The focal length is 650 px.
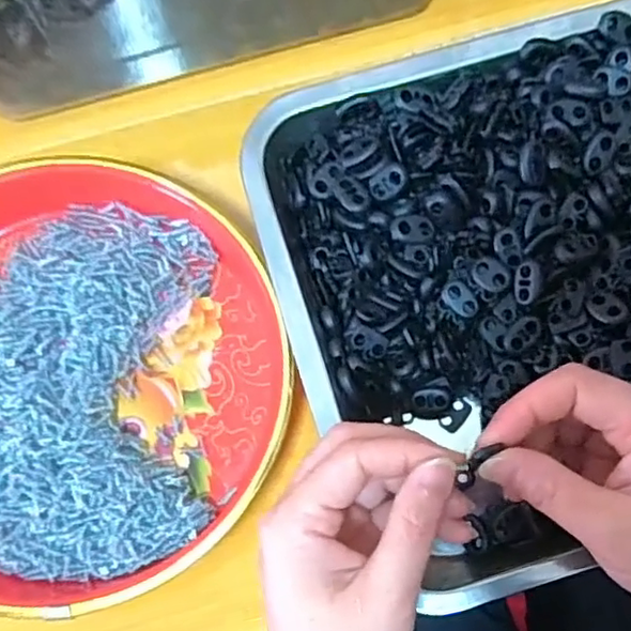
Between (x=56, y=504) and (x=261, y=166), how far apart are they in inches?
7.65

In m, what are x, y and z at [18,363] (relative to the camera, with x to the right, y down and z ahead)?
(-0.147, 0.029, 0.376)

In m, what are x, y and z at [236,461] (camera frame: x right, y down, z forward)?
(-0.039, 0.076, 0.342)

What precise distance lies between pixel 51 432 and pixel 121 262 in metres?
0.096

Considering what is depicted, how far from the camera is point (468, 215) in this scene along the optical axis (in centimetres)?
33.3

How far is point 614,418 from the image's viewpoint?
217 millimetres

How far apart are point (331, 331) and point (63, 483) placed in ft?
0.490

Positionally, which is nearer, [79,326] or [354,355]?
[354,355]

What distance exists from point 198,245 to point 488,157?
0.522 ft

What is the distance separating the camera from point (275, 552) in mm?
228

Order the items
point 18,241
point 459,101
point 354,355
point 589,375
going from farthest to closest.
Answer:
1. point 18,241
2. point 459,101
3. point 354,355
4. point 589,375

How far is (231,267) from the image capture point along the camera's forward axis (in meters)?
0.382

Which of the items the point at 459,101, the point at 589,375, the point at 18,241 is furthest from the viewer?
the point at 18,241

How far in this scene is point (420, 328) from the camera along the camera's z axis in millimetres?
324

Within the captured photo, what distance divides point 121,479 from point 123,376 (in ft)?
0.186

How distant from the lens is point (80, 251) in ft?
1.303

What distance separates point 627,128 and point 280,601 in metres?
0.277

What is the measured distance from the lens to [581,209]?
316 mm

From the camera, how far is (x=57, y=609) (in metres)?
0.307

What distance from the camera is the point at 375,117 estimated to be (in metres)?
0.366

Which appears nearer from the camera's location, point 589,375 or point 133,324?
point 589,375

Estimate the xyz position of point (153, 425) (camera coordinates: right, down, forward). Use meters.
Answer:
(-0.081, 0.059, 0.356)
